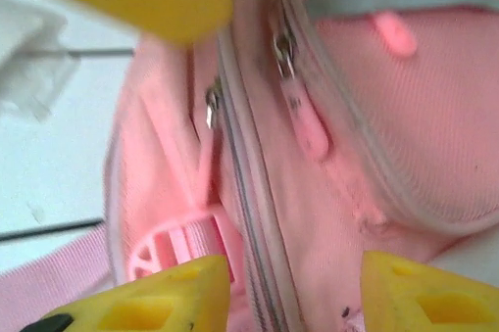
Against the pink strap located at [12, 300], is the pink backpack located at [390, 101] down or up in the picture?
[A] down [B] up
Answer: [B] up
which way does the pink strap located at [12, 300] need to move to get to the pink backpack located at [390, 101]? left or right?
[A] left [B] right
Answer: [B] right
Is 30 millimeters of forward travel enough to carry the fingertips beyond the point where they line up with the pink strap located at [12, 300]?
[A] No [B] Yes
Answer: [A] No
